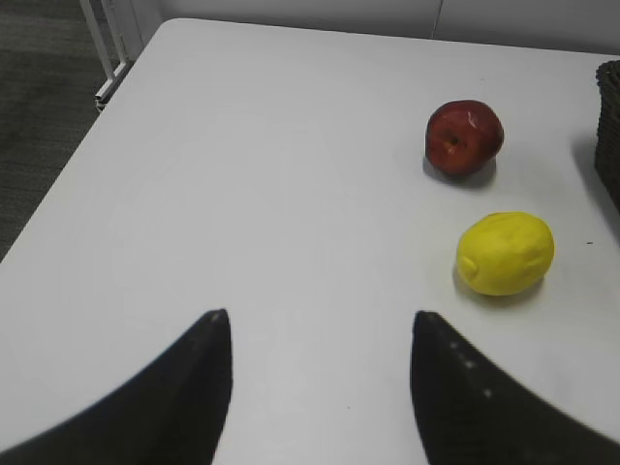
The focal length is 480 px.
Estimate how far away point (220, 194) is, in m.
0.431
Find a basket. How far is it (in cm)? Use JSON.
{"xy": [610, 127], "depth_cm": 40.2}
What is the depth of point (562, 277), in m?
0.373
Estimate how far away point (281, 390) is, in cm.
32.2
